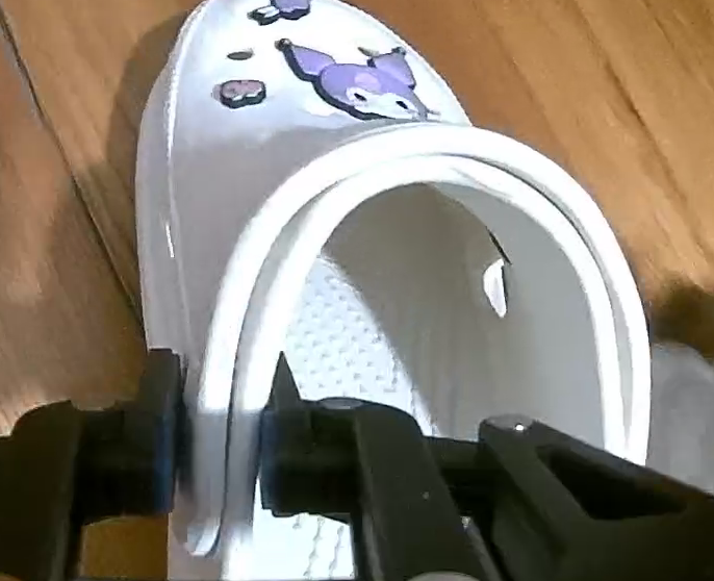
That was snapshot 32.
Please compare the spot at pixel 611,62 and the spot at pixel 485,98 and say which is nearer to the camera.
The spot at pixel 485,98.
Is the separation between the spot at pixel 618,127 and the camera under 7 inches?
No.
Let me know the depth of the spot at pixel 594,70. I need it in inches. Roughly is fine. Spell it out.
Sixteen inches.
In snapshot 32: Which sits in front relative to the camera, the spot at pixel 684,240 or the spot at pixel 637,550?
The spot at pixel 637,550.
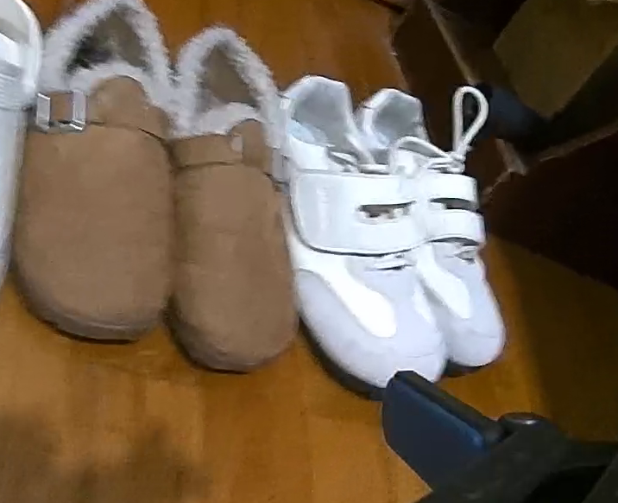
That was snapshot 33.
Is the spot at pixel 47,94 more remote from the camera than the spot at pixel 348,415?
No.
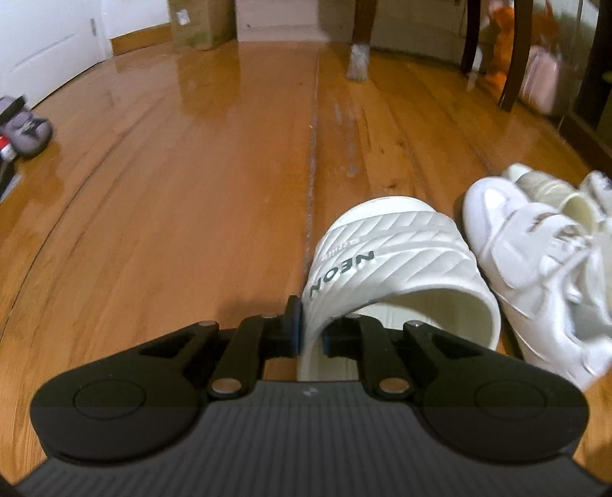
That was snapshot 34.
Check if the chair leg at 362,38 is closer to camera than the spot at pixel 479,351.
No.
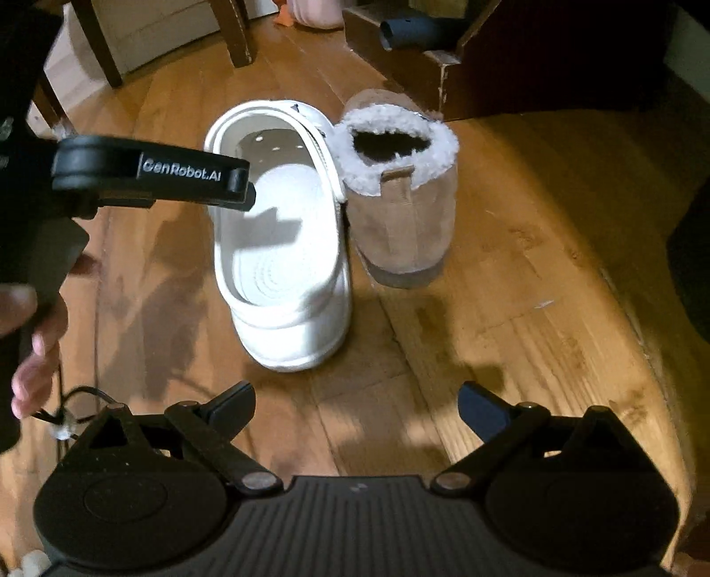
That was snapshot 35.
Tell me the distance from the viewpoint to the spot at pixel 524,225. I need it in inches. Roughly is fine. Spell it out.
Ten inches.
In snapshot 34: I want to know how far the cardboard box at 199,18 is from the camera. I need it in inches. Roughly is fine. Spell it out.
Twenty-eight inches.
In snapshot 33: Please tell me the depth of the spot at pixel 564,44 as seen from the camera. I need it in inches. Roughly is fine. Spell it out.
Twenty-nine inches.
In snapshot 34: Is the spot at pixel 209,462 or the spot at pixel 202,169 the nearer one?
The spot at pixel 209,462.
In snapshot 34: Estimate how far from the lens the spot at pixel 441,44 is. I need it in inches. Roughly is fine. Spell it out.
Thirty inches.
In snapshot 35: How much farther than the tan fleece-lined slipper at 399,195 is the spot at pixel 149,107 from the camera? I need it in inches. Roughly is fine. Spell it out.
Eleven inches.
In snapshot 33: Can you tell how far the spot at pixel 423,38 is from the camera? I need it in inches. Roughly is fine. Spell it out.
Thirty-two inches.
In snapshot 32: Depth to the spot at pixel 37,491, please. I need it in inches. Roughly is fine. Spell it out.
Three inches.
